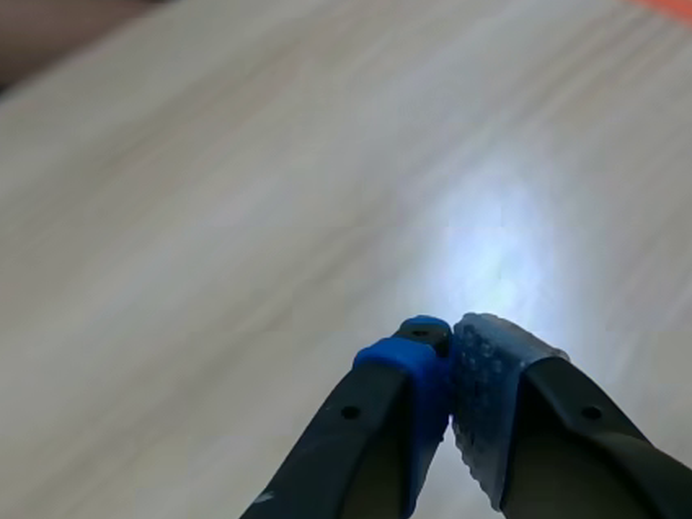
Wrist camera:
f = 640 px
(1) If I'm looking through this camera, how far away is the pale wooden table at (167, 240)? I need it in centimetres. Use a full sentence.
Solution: The estimated depth of the pale wooden table at (167, 240) from the camera is 28.2 centimeters.
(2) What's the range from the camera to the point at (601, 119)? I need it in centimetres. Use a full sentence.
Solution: The point at (601, 119) has a depth from the camera of 28.0 centimeters.
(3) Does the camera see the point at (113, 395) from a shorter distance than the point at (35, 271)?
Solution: Yes
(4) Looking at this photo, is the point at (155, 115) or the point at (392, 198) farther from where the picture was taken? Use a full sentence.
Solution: Between the point at (155, 115) and the point at (392, 198), the more distant from the lens is the point at (155, 115).
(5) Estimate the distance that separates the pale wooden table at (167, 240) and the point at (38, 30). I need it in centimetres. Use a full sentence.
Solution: The straight-line distance between the pale wooden table at (167, 240) and the point at (38, 30) is 25.6 centimeters.
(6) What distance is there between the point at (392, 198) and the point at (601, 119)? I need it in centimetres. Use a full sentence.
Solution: From the point at (392, 198) to the point at (601, 119) it is 10.0 centimeters.
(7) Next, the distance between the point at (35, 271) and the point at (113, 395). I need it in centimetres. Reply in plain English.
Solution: Straight-line distance, the point at (35, 271) to the point at (113, 395): 7.9 centimeters.
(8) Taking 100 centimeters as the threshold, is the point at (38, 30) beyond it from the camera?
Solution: No
